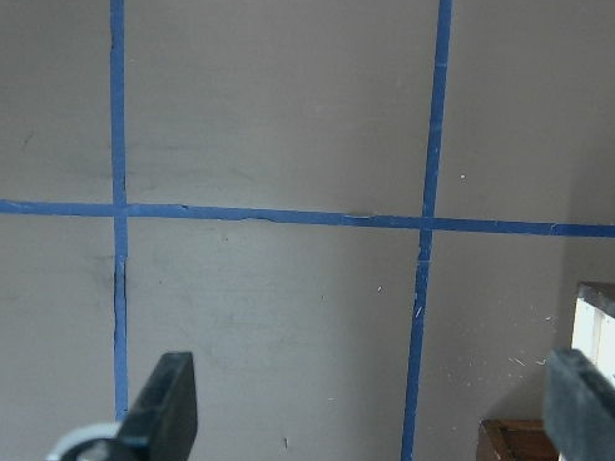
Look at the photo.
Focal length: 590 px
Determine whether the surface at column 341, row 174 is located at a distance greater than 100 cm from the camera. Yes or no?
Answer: no
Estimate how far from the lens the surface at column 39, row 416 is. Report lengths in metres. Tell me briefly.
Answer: Measured from the camera, the surface at column 39, row 416 is 0.500 m away.
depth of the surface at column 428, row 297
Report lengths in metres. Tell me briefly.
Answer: The surface at column 428, row 297 lies at roughly 0.470 m from the camera.
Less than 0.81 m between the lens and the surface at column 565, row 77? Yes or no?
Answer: yes
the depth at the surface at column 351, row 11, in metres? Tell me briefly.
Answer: From the viewpoint of this photo, the surface at column 351, row 11 is 0.426 m away.
